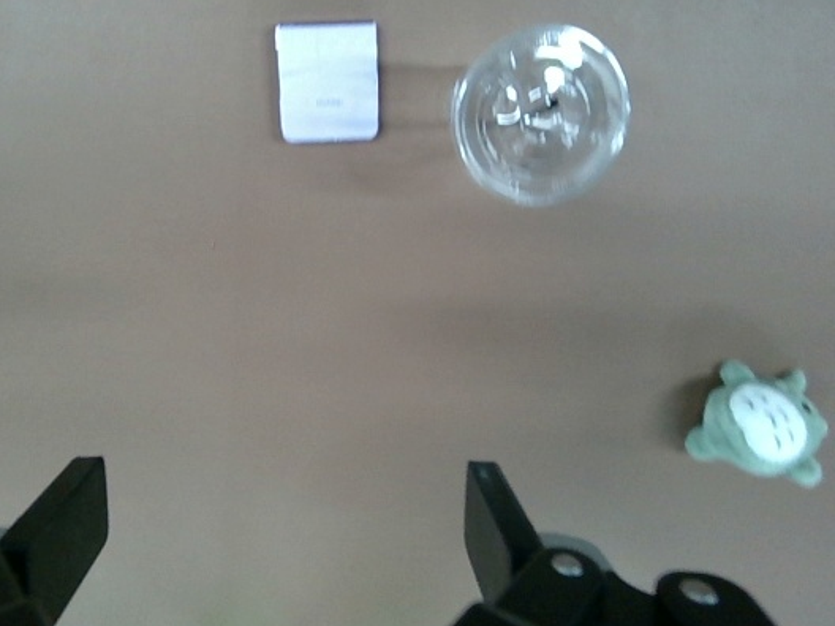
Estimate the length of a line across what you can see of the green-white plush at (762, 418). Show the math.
True size ≈ 8.0 cm
Opposite edges: (750, 472), (771, 379)
Size in the image = √((771 - 750)² + (472 - 379)²) = 95 px
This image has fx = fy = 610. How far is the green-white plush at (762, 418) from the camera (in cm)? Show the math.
Depth = focal length · true size / size in the image = 610 · 8.0 / 95 = 51.4 cm
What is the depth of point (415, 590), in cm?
60.9
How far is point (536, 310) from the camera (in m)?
0.526
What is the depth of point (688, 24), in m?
0.463
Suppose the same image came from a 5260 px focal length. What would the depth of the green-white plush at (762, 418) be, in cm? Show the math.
Depth = focal length · true size / size in the image = 5260 · 8.0 / 95 = 442.9 cm
